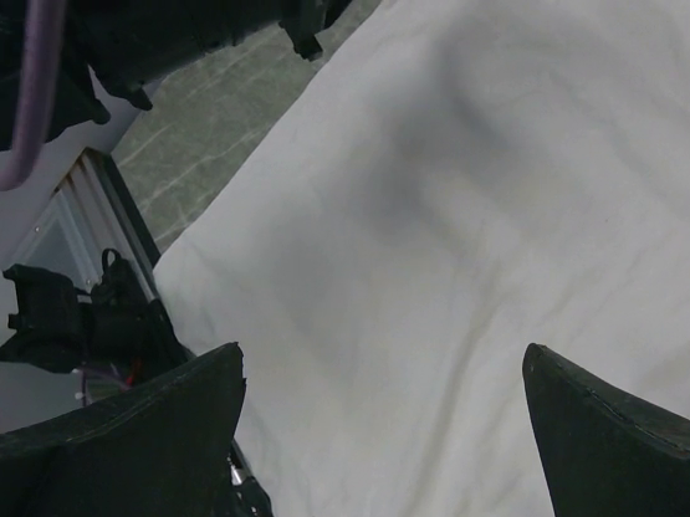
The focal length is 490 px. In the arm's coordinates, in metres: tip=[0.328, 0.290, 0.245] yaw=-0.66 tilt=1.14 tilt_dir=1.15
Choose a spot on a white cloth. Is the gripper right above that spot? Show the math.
White cloth: at (502, 174)
Spot straight below the gripper: (540, 379)
Error right in the picture: about -0.019 m
Error up in the picture: about 0.159 m
Picture right, in the arm's axes = (cos(yaw), sin(yaw)) = (cos(-0.66), sin(-0.66)) = (0.790, -0.613)
Picture up, in the arm's axes = (-sin(yaw), cos(yaw)) = (0.613, 0.790)
Move = error right * picture right + error up * picture up = -0.019 * (0.790, -0.613) + 0.159 * (0.613, 0.790) = (0.082, 0.137) m
Goal = tip + move = (0.328, 0.290) + (0.082, 0.137) = (0.410, 0.427) m
Length of the move = sqrt(0.082^2 + 0.137^2) = 0.160 m
Lined up (within 0.02 m)? 0.160 >= 0.02, so no
